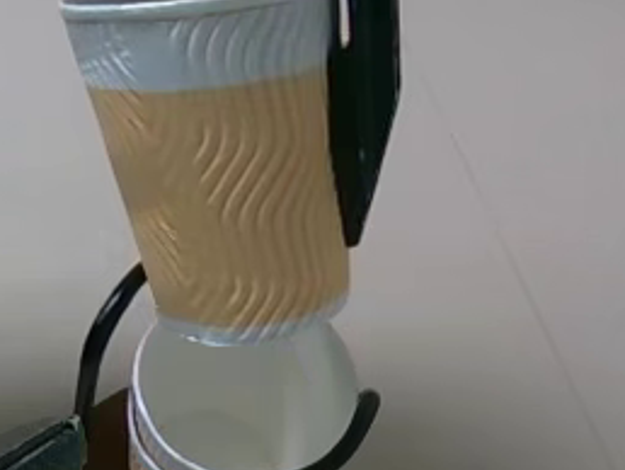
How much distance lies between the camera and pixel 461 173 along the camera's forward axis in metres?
0.530

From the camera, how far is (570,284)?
0.505 metres

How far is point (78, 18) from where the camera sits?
211 mm

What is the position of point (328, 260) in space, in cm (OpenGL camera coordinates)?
(0.4, -0.7, -24.9)

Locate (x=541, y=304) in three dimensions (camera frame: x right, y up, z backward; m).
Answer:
(0.118, -0.036, -0.492)

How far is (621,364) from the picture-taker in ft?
1.583

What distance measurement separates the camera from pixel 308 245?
244 mm

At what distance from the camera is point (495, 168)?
0.538 meters

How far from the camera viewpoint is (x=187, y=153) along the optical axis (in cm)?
22.5

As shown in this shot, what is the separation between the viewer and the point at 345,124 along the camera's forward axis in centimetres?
23.8

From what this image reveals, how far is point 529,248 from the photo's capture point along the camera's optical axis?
20.14 inches
